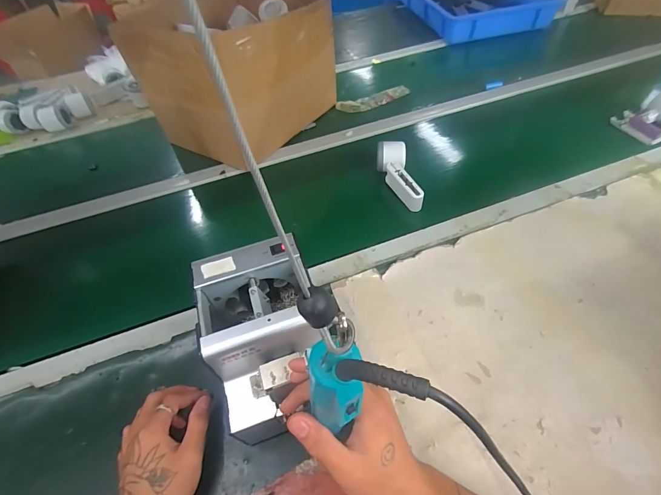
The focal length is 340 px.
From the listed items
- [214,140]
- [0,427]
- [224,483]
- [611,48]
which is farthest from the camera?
[611,48]

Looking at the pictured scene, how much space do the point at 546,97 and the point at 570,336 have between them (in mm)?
1317

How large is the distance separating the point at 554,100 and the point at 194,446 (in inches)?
66.21

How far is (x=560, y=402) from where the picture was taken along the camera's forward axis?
15.93 inches

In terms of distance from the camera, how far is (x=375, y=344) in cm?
46.7

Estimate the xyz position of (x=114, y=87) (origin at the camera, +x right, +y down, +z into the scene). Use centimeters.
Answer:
(-64.2, -47.6, 102.1)

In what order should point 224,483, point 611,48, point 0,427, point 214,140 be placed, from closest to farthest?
1. point 224,483
2. point 0,427
3. point 214,140
4. point 611,48

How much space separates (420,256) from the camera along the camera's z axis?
549mm

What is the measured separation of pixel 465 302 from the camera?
0.498 meters

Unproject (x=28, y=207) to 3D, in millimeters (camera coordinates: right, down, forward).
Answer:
(-848, -112, 968)

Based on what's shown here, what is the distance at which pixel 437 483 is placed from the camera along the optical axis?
1.015 feet

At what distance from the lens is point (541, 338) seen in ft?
1.506

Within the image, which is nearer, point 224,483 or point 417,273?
point 224,483

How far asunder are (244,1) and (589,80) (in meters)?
1.308

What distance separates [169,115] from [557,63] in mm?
1376

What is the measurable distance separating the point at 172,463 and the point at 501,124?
173.0cm

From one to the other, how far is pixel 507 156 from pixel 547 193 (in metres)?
1.124

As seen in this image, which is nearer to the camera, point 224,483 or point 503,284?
point 224,483

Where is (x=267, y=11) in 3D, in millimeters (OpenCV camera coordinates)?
(-125, -472, 683)

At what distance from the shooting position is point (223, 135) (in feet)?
2.281

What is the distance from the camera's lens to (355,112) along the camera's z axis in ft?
2.858

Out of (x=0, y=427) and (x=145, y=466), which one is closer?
(x=145, y=466)

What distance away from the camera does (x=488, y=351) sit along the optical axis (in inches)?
17.81
